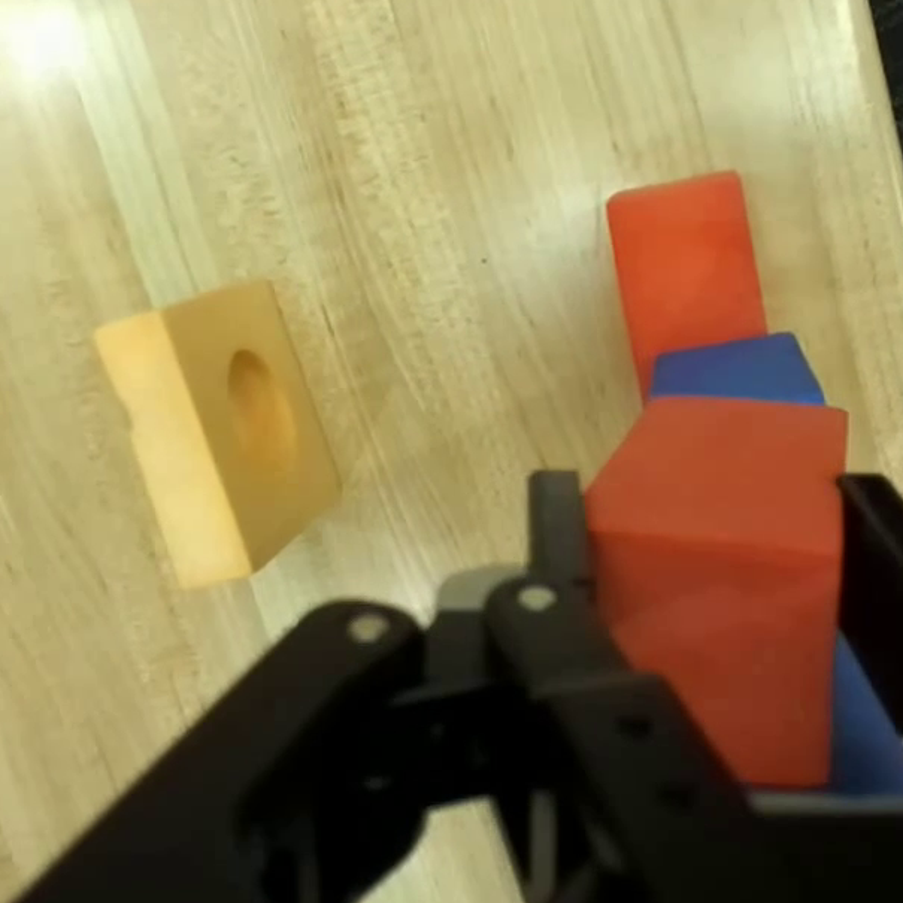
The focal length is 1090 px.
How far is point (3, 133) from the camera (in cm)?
35.6
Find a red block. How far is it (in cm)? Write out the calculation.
Pixel: (682, 235)
Endpoints: (621, 295), (756, 270)
Size in pixels = √((756 − 621)² + (295 − 270)²) = 137 px
Physical size ≈ 3.6 cm
Distance = focal length × physical size / size in pixels = 1090 × 3.6 / 137 = 28.6 cm
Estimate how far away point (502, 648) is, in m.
0.12
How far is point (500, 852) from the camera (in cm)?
38.9
